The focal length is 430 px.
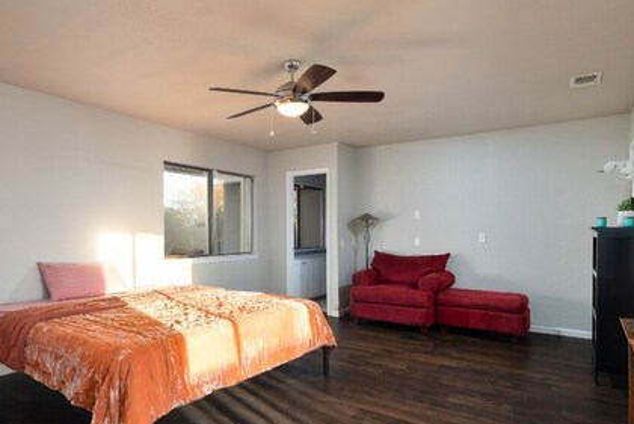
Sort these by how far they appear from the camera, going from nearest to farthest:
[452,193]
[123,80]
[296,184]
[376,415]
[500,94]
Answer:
1. [376,415]
2. [123,80]
3. [500,94]
4. [452,193]
5. [296,184]

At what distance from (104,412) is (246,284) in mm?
4147

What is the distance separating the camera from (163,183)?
4.90 meters

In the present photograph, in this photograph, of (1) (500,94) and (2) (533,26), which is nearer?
(2) (533,26)

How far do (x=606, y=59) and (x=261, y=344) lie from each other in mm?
3311

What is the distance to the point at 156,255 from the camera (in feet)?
15.5

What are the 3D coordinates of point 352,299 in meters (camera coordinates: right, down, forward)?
(0.42, 1.15, 5.61)

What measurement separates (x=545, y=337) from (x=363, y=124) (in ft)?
10.5

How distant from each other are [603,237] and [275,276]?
13.4 feet

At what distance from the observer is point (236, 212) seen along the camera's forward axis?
6321mm

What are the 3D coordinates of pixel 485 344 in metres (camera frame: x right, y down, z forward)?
(1.76, 1.44, 4.82)

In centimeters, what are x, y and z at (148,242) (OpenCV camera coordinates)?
(-194, 35, 464)

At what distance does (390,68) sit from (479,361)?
2774 millimetres

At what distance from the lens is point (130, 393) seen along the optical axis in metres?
1.96

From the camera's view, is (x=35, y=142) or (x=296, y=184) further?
(x=296, y=184)

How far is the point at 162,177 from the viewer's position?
487cm

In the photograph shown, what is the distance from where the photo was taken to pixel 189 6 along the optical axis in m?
2.43

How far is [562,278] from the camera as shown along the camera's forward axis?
5.40 meters

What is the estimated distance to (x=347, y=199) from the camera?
636 centimetres

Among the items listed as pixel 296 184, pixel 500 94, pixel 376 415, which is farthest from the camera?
pixel 296 184

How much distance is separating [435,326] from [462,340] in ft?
1.73

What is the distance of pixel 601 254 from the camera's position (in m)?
3.80

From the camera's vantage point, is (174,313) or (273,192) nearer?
(174,313)
